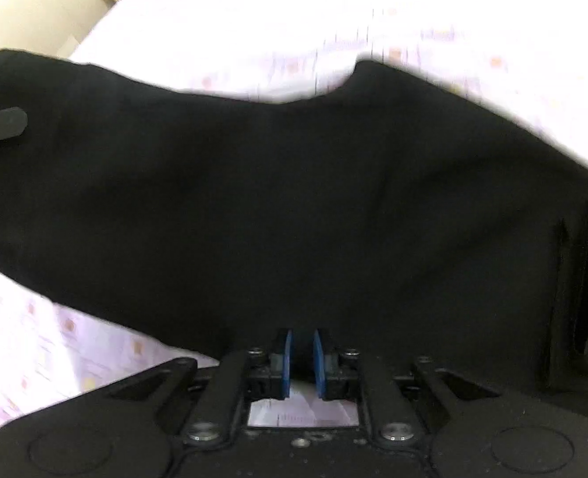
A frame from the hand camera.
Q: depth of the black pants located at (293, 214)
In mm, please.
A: 193
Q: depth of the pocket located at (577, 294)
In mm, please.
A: 129
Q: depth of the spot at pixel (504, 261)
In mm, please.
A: 153
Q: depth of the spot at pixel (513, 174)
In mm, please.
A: 163
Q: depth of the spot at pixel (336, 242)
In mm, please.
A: 183
